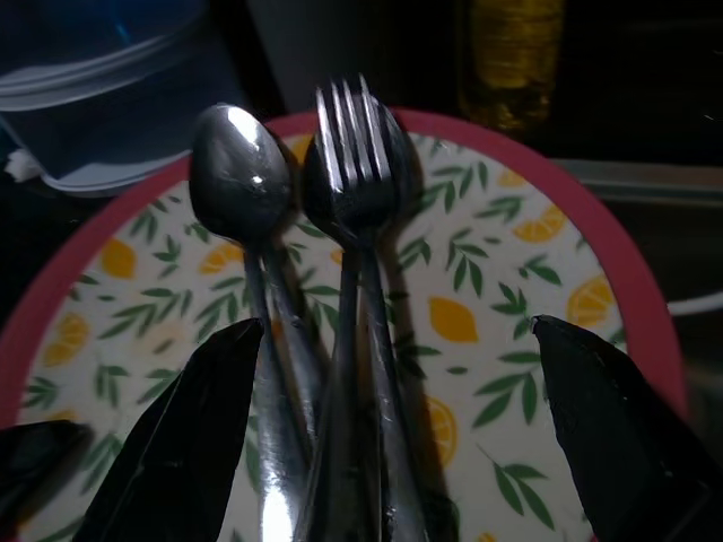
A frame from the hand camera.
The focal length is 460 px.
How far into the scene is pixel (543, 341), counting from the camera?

Close to 3.9 inches.

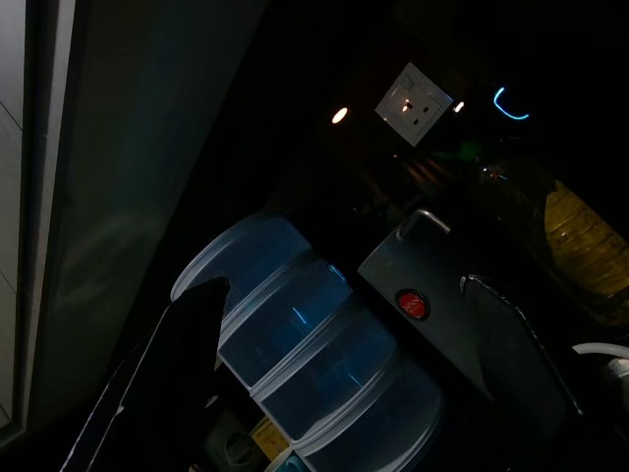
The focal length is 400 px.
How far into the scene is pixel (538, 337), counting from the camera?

Close to 2.9 inches.

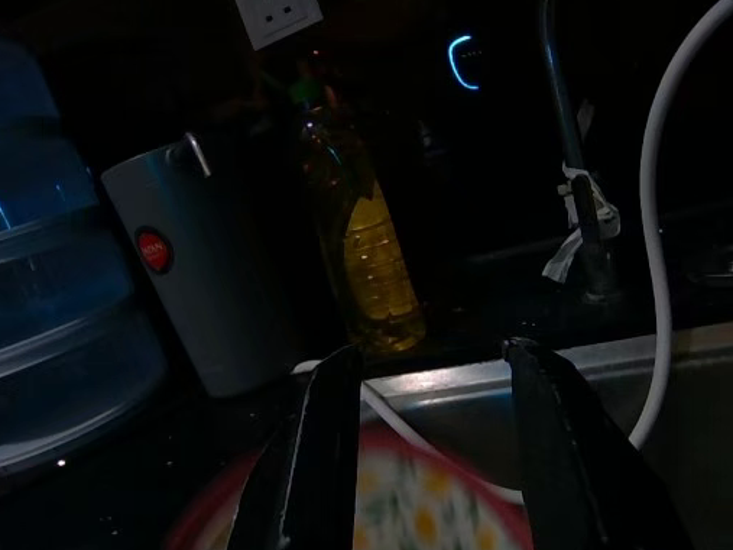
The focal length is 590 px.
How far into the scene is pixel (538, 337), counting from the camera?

Close to 19.0 inches.

